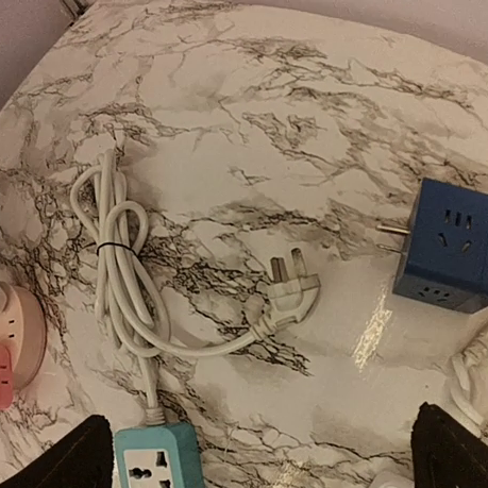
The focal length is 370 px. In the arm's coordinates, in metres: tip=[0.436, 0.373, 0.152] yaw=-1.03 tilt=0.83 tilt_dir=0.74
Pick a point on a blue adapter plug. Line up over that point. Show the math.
Blue adapter plug: at (156, 457)
Going straight down, the gripper lands at: (306, 406)
Gap right in the picture ≈ -0.093 m
Gap up in the picture ≈ -0.034 m
Picture right, in the arm's axes = (cos(yaw), sin(yaw)) = (cos(-1.03), sin(-1.03)) = (0.515, -0.857)
Picture up, in the arm's axes = (-sin(yaw), cos(yaw)) = (0.857, 0.515)
Move = gap right · picture right + gap up · picture up = -0.093 · (0.515, -0.857) + (-0.034) · (0.857, 0.515) = (-0.077, 0.062) m
New position = tip + move = (0.436, 0.373) + (-0.077, 0.062) = (0.359, 0.435) m
Length of the move = √((-0.077)² + 0.062²) = 0.099 m
Lined up before the move (within 0.02 m)? 0.099 ≥ 0.02, so no
